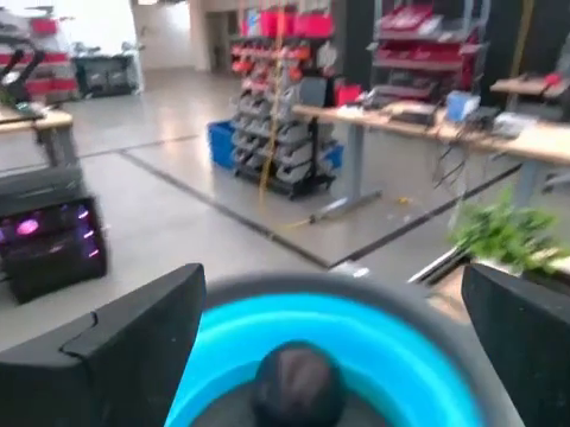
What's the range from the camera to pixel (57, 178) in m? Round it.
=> 2.3 m
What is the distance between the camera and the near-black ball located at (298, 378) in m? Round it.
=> 0.2 m
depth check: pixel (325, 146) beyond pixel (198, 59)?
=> No
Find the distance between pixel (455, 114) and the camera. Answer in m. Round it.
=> 2.1 m
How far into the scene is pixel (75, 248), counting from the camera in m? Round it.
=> 2.2 m
